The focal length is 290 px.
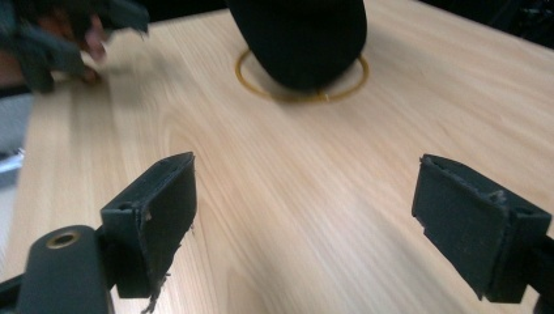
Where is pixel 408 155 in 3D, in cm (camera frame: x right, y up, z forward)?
(11.2, 0.1, 24.0)

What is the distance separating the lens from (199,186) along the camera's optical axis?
21.9 cm

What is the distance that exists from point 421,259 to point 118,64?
38.8cm

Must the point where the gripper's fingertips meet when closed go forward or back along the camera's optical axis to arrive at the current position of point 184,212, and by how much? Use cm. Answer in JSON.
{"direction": "back", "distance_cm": 2.8}

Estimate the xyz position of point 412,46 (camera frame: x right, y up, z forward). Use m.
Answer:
(0.186, 0.151, 0.387)

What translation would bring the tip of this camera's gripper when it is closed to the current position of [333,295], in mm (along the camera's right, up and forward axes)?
(24, -73, 49)

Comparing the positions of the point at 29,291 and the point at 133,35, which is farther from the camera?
the point at 133,35

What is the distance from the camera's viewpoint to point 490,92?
1.002 ft

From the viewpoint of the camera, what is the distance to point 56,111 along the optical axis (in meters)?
0.29

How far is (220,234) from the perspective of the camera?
0.622 ft

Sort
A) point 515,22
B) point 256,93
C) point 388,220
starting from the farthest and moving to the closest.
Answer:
point 515,22 > point 256,93 > point 388,220

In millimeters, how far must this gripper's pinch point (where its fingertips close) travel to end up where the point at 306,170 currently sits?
117

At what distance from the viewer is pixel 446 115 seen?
0.28m

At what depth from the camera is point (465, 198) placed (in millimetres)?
73

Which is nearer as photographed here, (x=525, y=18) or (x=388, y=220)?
(x=388, y=220)

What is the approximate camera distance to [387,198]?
0.686 ft

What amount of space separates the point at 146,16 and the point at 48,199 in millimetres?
188

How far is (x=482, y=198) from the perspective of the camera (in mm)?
68

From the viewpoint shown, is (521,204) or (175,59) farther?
(175,59)

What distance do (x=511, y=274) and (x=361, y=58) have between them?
0.34 metres

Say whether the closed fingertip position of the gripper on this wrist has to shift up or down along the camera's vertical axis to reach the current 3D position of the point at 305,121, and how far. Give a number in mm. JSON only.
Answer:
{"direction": "up", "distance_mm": 41}

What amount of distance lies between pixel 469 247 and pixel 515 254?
0.034ft

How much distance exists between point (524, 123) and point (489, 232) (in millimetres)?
278

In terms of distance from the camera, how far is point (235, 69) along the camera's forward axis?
0.34m

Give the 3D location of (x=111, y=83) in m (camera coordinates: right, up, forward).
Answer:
(-0.191, 0.085, 0.328)

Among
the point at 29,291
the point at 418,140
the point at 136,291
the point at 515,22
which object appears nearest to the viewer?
the point at 29,291
